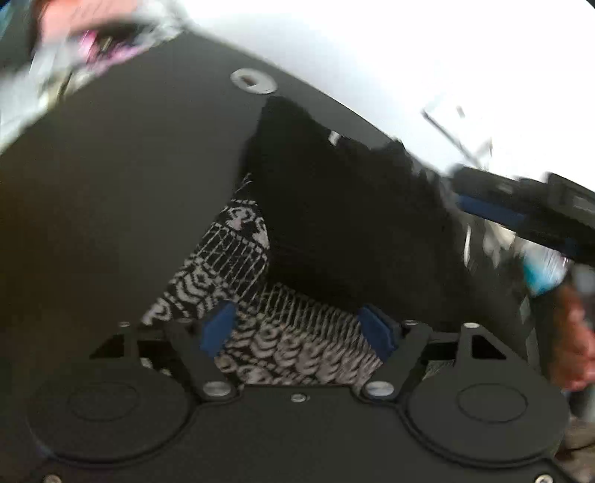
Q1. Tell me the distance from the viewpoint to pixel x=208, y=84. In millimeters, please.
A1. 264

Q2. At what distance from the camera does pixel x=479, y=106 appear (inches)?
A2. 12

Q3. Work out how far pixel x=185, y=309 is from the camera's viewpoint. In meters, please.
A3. 0.15

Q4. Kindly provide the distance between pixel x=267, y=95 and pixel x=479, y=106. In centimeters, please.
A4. 31

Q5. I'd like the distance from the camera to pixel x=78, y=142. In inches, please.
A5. 6

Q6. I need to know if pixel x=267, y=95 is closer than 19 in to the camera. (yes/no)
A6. Yes.

